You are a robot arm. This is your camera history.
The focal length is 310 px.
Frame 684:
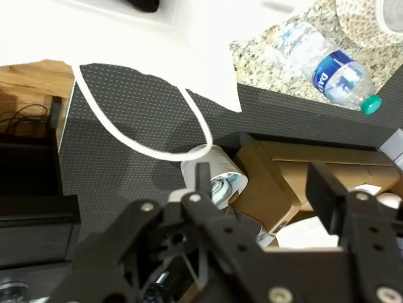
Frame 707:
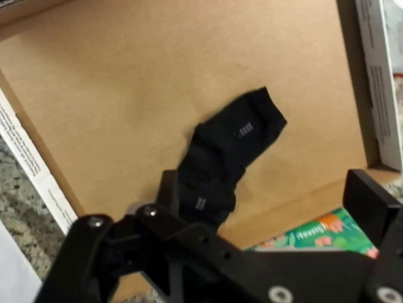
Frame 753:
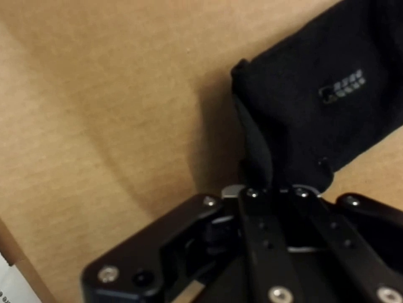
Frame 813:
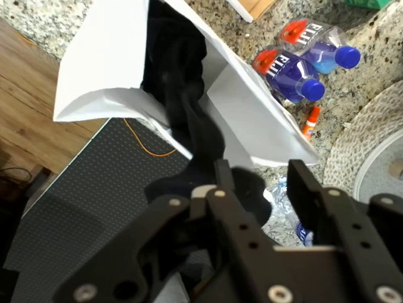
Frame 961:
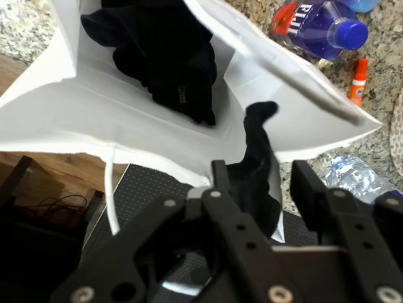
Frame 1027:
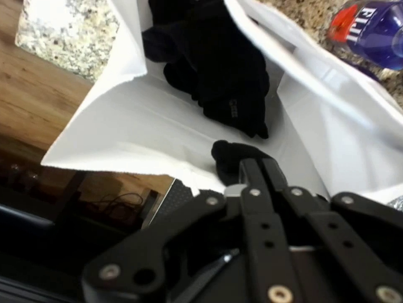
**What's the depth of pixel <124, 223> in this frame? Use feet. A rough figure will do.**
6 feet

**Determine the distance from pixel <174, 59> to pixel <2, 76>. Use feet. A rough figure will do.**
4 feet

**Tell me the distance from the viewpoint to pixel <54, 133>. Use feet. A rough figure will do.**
5 feet

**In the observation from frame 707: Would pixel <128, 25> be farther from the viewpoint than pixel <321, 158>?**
No

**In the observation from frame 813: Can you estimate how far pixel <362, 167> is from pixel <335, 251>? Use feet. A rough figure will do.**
2 feet

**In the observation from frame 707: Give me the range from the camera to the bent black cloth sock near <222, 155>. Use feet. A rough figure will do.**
1 foot

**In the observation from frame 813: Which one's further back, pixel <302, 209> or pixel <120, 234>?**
Pixel <302, 209>

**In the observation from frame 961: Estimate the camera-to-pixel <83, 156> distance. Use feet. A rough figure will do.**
5 feet

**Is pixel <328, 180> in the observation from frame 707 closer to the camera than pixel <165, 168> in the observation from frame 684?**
Yes

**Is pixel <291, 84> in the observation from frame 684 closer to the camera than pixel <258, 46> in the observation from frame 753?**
No

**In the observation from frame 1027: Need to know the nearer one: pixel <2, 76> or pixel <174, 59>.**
Pixel <174, 59>

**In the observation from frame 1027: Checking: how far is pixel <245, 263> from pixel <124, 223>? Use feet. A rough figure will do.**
6 feet

